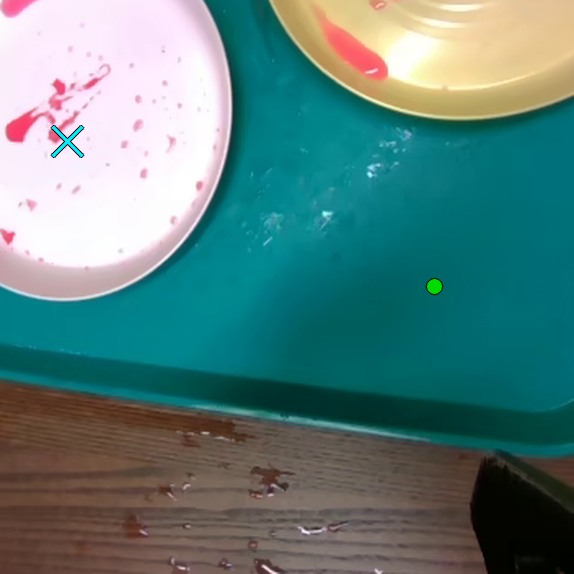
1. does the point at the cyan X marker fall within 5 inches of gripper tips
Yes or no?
No
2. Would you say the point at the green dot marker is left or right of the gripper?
right
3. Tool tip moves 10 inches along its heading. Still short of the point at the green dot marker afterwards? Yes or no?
No
